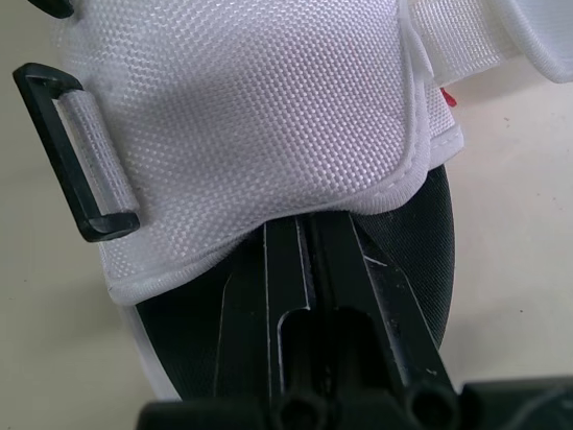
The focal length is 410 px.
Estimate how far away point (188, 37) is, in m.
0.076
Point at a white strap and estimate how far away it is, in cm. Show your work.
Position in the image: (467, 41)
Edge pixels: (425, 45), (497, 17)
Span in the image = sqrt((497 - 425)^2 + (45 - 17)^2) = 77 px
Real span: about 1.9 cm
Depth = focal length * real span / span in the image = 410 * 1.9 / 77 = 10.1 cm
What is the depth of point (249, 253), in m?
0.075
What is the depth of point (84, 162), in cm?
6.9
